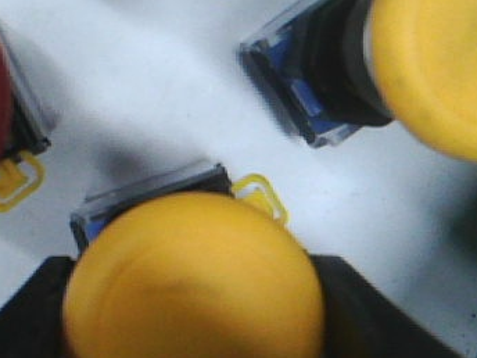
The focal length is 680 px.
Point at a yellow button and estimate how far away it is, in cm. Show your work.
Location: (194, 297)
Edge pixels: (64, 326), (322, 326)
Size in the image = 322 − 64 = 258 px
True size ≈ 3.8 cm
Distance = focal length × true size / size in the image = 680 × 3.8 / 258 = 10.0 cm
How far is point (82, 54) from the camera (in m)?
0.163
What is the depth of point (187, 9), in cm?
16.6
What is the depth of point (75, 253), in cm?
16.7
